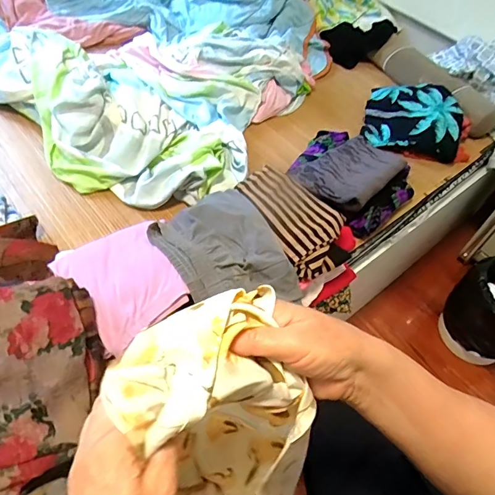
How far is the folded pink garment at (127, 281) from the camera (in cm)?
74.0
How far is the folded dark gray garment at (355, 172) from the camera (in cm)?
96.7
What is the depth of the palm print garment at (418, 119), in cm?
116.4
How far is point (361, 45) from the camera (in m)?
1.39
